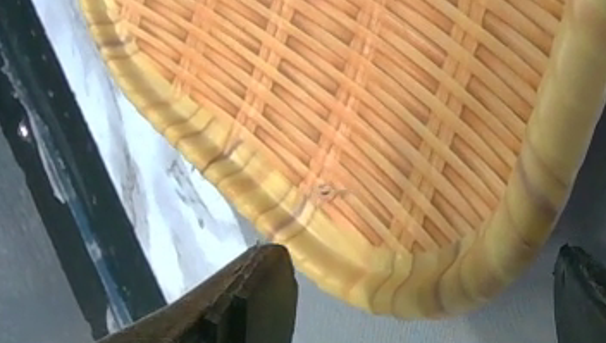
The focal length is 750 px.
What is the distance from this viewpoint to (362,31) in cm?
17.0

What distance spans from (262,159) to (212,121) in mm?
24

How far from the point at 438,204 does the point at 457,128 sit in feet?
0.058

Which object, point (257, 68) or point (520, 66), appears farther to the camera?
point (257, 68)

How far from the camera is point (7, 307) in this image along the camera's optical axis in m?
0.638

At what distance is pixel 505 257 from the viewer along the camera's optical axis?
13.8 cm

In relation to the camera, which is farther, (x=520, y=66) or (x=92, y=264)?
(x=92, y=264)

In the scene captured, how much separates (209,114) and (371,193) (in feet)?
0.221

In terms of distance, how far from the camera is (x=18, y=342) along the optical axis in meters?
0.642

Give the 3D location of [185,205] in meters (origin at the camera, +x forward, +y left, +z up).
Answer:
(0.322, 0.047, -0.014)

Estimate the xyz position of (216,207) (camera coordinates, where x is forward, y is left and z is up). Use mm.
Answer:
(299, 32, -14)

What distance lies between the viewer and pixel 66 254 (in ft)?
1.532

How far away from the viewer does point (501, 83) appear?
5.47 inches

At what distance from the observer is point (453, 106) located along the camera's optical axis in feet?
0.494

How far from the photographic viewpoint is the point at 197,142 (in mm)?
224

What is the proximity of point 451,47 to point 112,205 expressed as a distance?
0.911 ft

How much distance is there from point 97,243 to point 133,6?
21.2 centimetres

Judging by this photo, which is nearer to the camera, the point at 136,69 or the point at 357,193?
the point at 357,193

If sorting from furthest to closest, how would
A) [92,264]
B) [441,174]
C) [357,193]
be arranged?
[92,264], [357,193], [441,174]

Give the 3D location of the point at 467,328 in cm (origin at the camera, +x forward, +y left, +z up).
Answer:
(19.0, -4.3, -4.1)

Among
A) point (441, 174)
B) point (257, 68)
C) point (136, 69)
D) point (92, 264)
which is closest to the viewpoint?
point (441, 174)

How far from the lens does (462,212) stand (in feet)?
0.496

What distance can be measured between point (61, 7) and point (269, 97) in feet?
0.675
